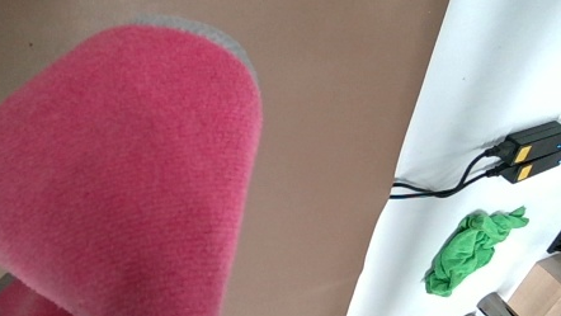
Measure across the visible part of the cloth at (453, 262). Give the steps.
True size ≈ 20.8 cm
Endpoints: (427, 289), (503, 213)
Size in the image = √((503 - 427)² + (289 - 213)²) = 107 px
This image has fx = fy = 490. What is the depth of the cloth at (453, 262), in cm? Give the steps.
Depth = focal length · true size / size in the image = 490 · 20.8 / 107 = 95.3 cm
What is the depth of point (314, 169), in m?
0.632
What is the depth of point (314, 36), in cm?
49.8
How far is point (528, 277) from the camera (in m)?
1.201
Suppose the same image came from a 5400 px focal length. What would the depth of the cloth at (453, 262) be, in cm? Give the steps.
Depth = focal length · true size / size in the image = 5400 · 20.8 / 107 = 1049.7 cm
